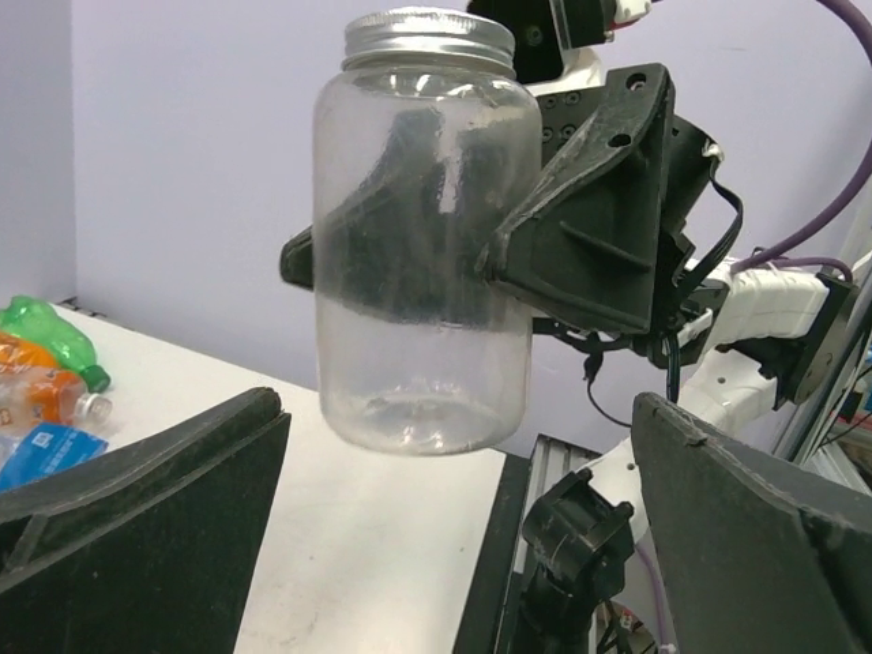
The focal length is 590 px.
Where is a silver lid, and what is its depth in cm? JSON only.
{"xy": [428, 30], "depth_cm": 16.2}
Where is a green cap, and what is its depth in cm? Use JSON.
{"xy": [94, 375], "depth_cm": 67.8}
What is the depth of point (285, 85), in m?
0.730
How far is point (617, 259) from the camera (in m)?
0.199
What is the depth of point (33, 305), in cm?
70.2
